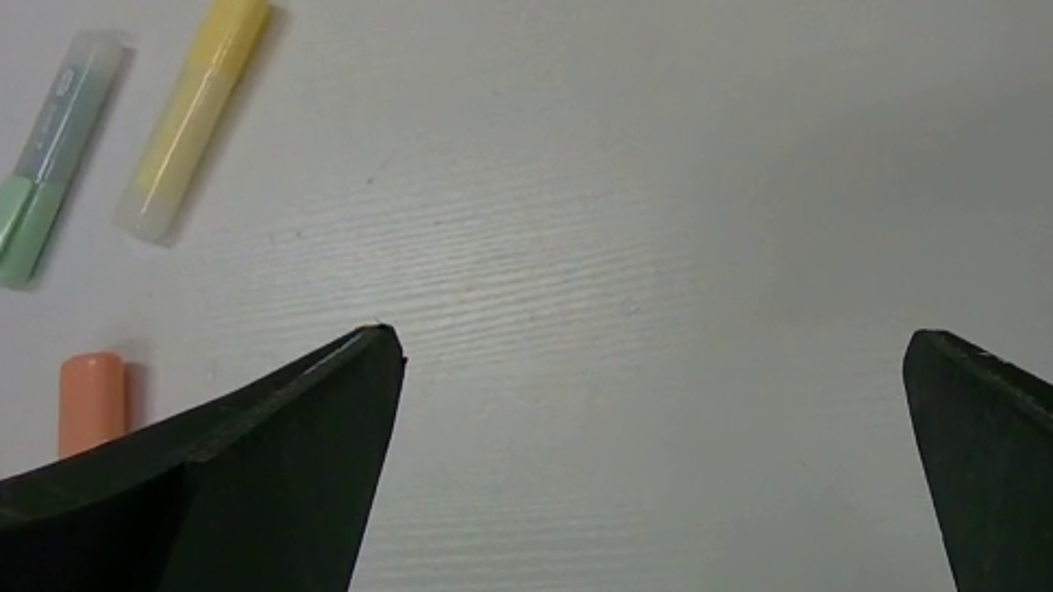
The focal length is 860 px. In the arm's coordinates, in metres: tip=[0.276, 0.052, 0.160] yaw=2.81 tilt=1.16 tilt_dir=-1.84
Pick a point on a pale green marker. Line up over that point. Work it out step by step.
Pale green marker: pixel (9, 242)
Spot straight below the gripper: (724, 421)
Gap right in the picture: about -0.296 m
Gap up in the picture: about 0.075 m
Picture right, in the arm's axes = (cos(yaw), sin(yaw)) = (cos(2.81), sin(2.81)) = (-0.946, 0.326)
Picture up, in the arm's axes = (-sin(yaw), cos(yaw)) = (-0.326, -0.946)
Move = gap right * picture right + gap up * picture up = -0.296 * (-0.946, 0.326) + 0.075 * (-0.326, -0.946) = (0.256, -0.167) m
Goal = tip + move = (0.276, 0.052) + (0.256, -0.167) = (0.532, -0.115) m
Distance to move = sqrt(0.256^2 + (-0.167)^2) = 0.306 m
Lined up before moving (within 0.02 m)? 0.306 >= 0.02, so no
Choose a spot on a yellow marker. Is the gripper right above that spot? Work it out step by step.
Yellow marker: pixel (216, 57)
Spot straight below the gripper: (724, 421)
Gap right in the picture: about -0.211 m
Gap up in the picture: about 0.152 m
Picture right, in the arm's axes = (cos(yaw), sin(yaw)) = (cos(2.81), sin(2.81)) = (-0.946, 0.326)
Picture up, in the arm's axes = (-sin(yaw), cos(yaw)) = (-0.326, -0.946)
Move = gap right * picture right + gap up * picture up = -0.211 * (-0.946, 0.326) + 0.152 * (-0.326, -0.946) = (0.150, -0.213) m
Goal = tip + move = (0.276, 0.052) + (0.150, -0.213) = (0.426, -0.161) m
Distance to move = sqrt(0.150^2 + (-0.213)^2) = 0.261 m
Lined up (within 0.02 m)? 0.261 >= 0.02, so no
